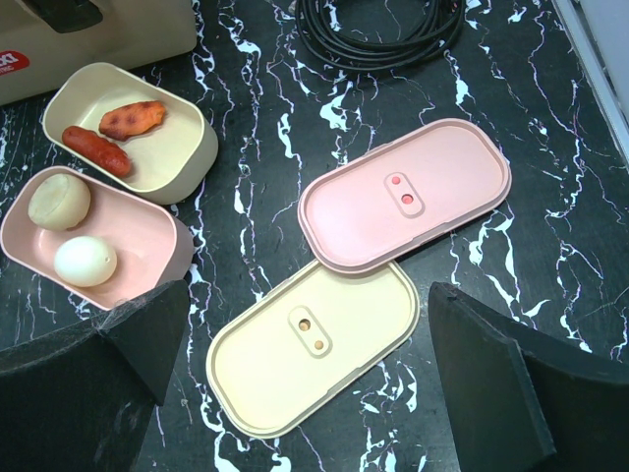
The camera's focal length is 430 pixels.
[request] If you scanned the image starting at its left edge, which would you reach last, the pink lid at (x=428, y=181) or the white egg at (x=85, y=258)?
[reply] The pink lid
[request] If I put my fingers on the right side of the pink lid at (x=428, y=181), from the camera's view, are they between the pink lid at (x=428, y=181) and the white egg at (x=85, y=258)?
[reply] No
[request] Trimming the image from the top edge downward, which of the white egg at (x=85, y=258) or the pink lid at (x=428, y=181) stays visible longer?
[reply] The white egg
